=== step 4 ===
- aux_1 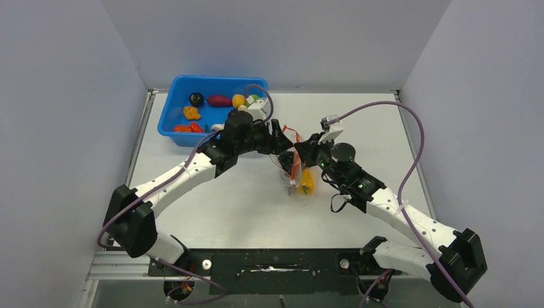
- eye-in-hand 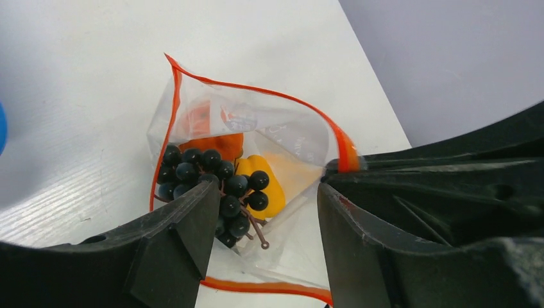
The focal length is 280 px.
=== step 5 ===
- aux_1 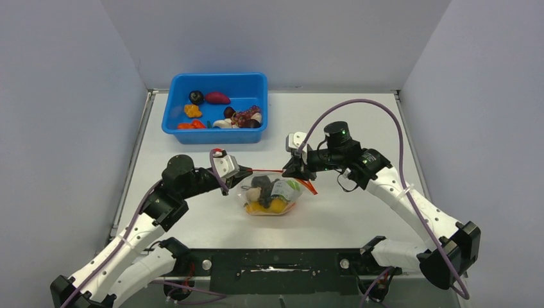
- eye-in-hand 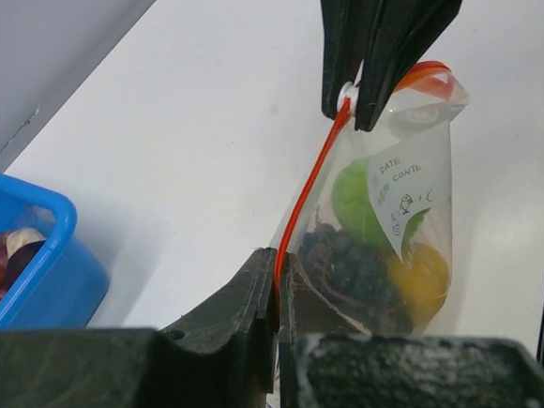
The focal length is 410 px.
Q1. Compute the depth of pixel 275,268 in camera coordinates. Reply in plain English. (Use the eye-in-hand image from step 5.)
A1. 0.122 m.

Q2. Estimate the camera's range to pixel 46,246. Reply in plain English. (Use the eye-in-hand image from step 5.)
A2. About 0.346 m from the camera.

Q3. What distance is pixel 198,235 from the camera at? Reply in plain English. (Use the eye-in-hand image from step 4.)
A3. It's 0.115 m away.

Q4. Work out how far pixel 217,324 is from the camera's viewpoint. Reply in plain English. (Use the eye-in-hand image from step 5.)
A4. 0.080 m, roughly.

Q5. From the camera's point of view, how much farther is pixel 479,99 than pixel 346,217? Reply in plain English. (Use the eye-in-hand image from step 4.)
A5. The gap is 0.481 m.

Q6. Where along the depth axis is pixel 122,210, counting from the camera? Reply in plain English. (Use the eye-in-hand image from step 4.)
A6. Its depth is about 0.302 m.

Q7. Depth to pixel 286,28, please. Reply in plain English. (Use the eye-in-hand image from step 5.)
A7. Around 0.646 m.

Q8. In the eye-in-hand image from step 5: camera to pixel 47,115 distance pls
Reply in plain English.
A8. Roughly 0.657 m from the viewpoint.

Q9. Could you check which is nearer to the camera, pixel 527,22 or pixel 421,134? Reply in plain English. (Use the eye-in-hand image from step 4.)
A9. Pixel 527,22 is nearer.

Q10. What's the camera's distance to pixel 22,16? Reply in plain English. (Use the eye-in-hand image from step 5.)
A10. The depth is 0.631 m.

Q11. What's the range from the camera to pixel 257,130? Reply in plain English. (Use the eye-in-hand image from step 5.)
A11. The camera is 0.539 m from pixel 257,130.

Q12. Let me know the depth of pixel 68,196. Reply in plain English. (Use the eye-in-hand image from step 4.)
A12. It's about 0.278 m away.

